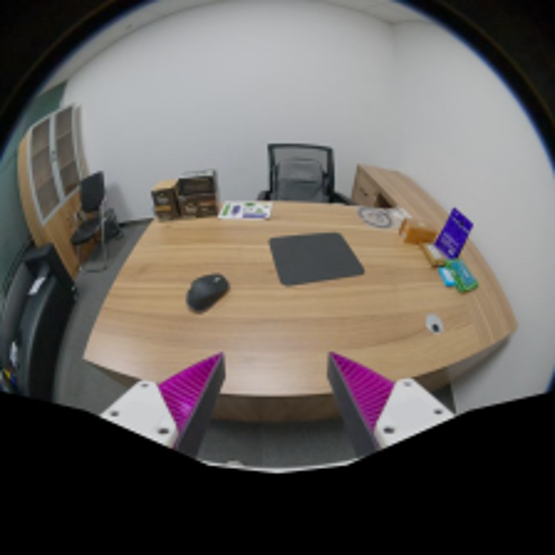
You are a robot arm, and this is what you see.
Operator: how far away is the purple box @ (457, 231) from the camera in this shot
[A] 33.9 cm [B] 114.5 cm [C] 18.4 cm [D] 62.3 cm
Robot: [D] 62.3 cm
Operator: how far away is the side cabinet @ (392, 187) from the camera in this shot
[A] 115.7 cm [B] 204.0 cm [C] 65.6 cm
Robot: [A] 115.7 cm
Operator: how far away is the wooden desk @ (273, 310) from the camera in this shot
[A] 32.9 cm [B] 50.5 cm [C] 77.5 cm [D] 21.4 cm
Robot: [B] 50.5 cm
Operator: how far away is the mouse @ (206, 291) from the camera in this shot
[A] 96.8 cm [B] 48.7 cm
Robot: [B] 48.7 cm
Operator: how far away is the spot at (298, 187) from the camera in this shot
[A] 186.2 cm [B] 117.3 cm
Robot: [B] 117.3 cm
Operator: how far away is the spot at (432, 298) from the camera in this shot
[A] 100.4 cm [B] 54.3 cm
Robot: [B] 54.3 cm
